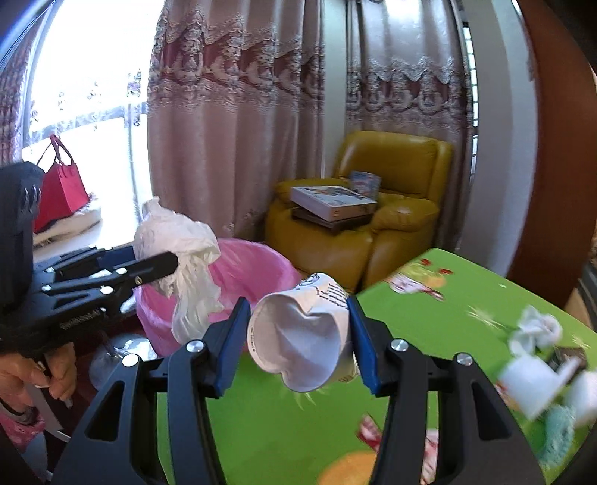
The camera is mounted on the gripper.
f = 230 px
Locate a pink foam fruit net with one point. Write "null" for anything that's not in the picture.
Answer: null
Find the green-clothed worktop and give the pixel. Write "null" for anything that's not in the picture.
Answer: <429, 321>
